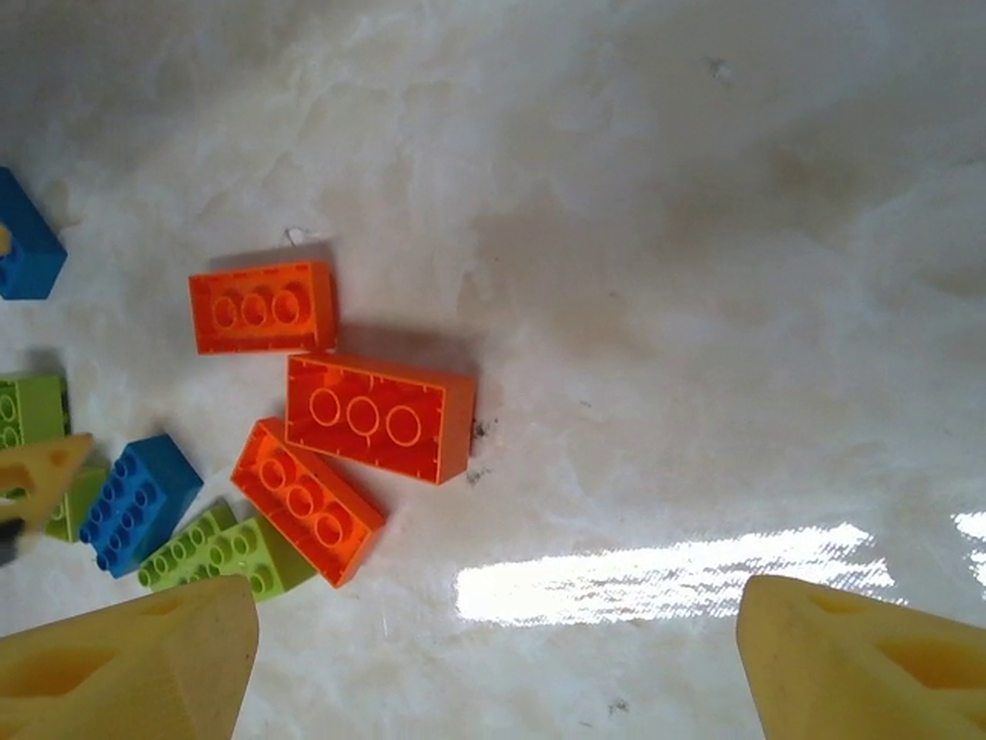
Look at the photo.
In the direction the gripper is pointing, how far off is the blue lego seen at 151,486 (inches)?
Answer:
It's 5.6 in.
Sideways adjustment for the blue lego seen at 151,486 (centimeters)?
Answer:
Looks like 14.6 cm left.
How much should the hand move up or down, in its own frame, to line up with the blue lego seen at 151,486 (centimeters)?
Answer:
Move 8.1 cm down.
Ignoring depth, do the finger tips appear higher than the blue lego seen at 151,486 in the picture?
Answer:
No.
